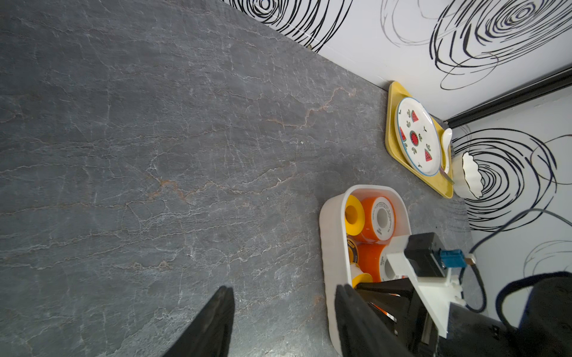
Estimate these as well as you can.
The yellow tape spool at 354,208, relative to the gripper: left side or right side?
Answer: Right
how far forward must the claw go to be level with the yellow tape spool at 354,208
Answer: 200 mm
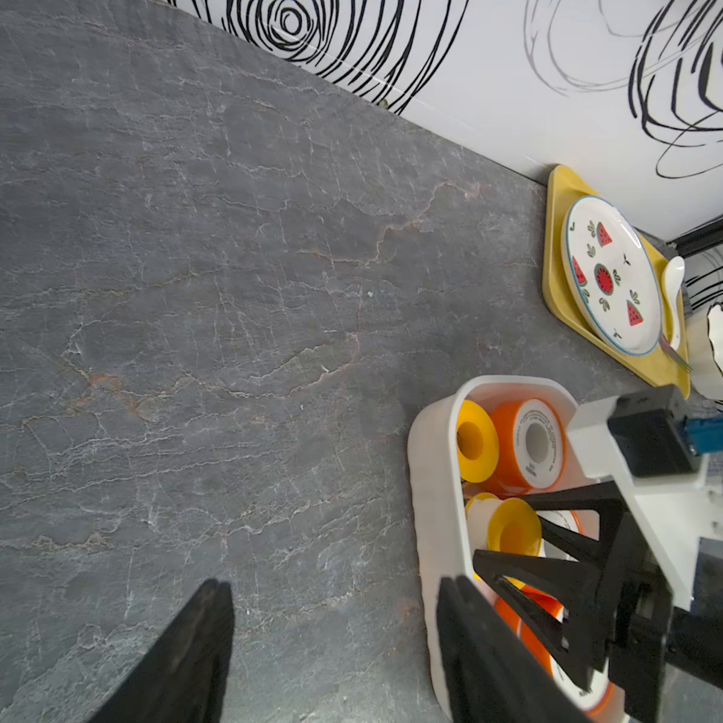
The yellow spool at 476,438, relative to the gripper: left side or right side?
Answer: Right
how far forward must the claw go to be level with the yellow spool at 476,438
Answer: 195 mm
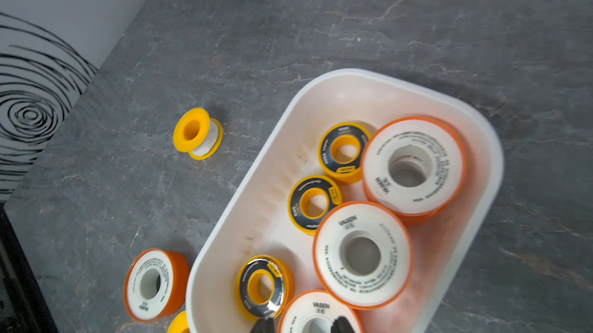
The yellow tape spool at 258,305, relative to the gripper: left side or right side?
Answer: Left
how far forward must the claw go to be level with the yellow tape spool at 258,305
Answer: 93 mm
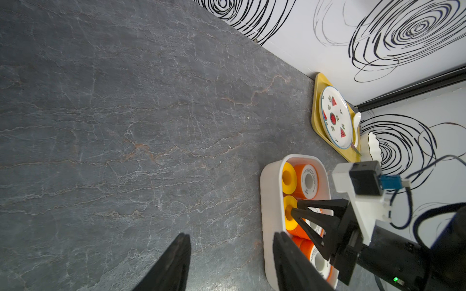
The yellow tape spool at 288,173, relative to the gripper: left side or right side?
Answer: Right
how far forward must the claw go to be level with the yellow tape spool at 288,173
Answer: 207 mm
